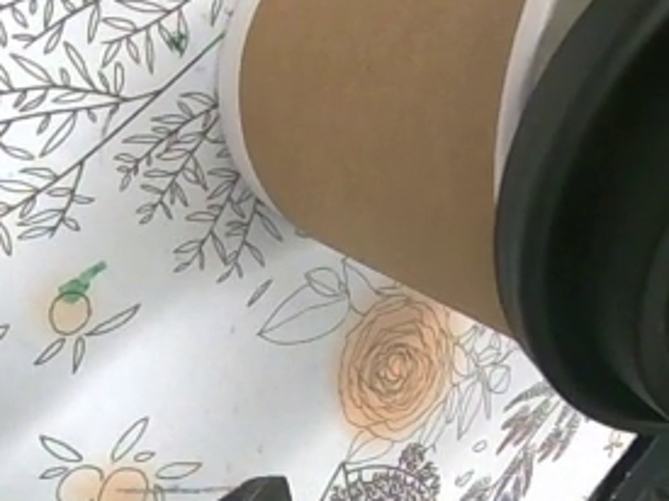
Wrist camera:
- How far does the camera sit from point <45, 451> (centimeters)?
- 19.2 centimeters.
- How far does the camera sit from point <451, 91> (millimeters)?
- 133 millimeters.
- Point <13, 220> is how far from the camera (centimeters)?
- 18.2 centimeters.
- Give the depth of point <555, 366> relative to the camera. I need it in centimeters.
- 12.0 centimeters.
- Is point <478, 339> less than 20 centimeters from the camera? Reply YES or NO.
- NO.
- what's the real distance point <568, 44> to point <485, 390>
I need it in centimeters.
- 17.4 centimeters.
